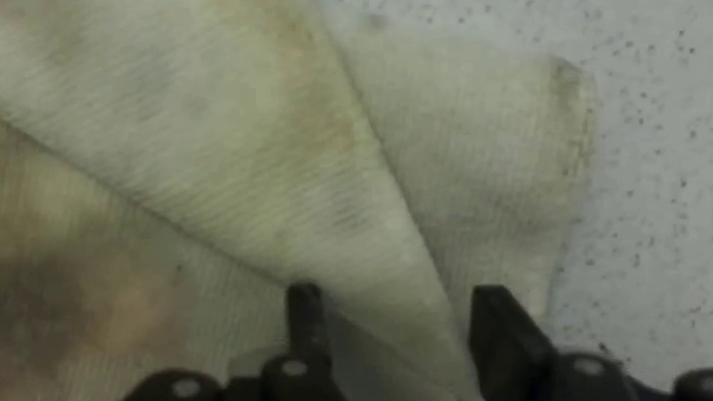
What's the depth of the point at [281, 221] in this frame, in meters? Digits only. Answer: 0.16
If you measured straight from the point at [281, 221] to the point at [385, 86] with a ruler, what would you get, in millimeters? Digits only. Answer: 39
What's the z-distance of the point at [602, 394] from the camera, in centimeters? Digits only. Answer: 12
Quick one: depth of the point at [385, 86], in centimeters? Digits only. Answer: 17
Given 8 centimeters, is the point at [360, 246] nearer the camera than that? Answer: no
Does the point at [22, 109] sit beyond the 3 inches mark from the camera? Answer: yes
